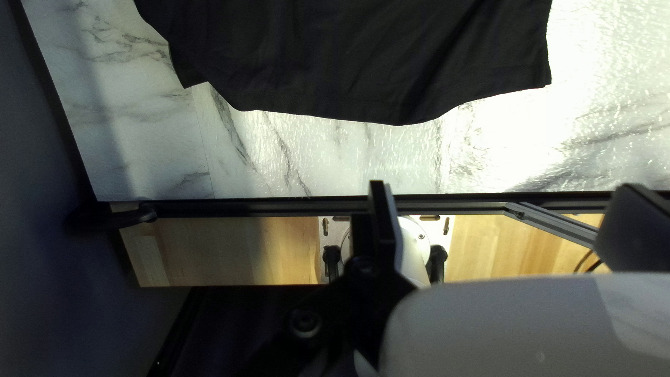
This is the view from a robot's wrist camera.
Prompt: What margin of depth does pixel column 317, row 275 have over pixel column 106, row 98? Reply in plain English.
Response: The gap is 14.2cm.

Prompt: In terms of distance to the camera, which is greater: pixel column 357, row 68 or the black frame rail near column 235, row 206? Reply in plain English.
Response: The black frame rail near column 235, row 206 is the more distant one.

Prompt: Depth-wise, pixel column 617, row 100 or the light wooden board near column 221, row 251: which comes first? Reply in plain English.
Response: It looks like pixel column 617, row 100 is nearer.

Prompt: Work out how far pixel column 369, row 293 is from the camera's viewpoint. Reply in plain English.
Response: About 10.0cm.

